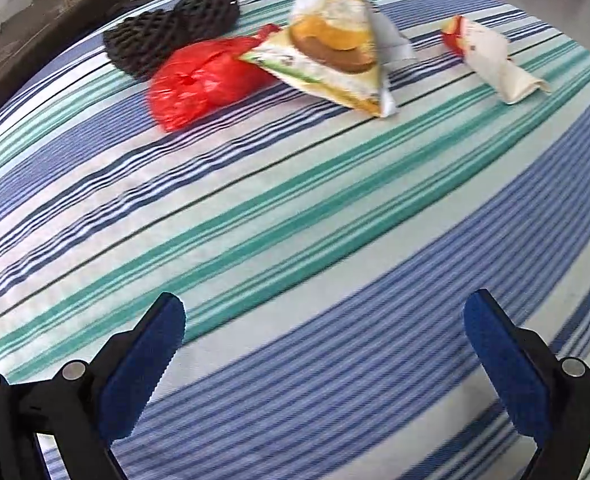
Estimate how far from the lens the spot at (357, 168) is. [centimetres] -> 16.1 centimetres
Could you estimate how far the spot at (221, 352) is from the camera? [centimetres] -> 12.3 centimetres
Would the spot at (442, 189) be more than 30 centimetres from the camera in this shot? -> no
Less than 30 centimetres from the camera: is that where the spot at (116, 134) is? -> yes
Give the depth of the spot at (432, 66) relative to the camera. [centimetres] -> 20.3 centimetres
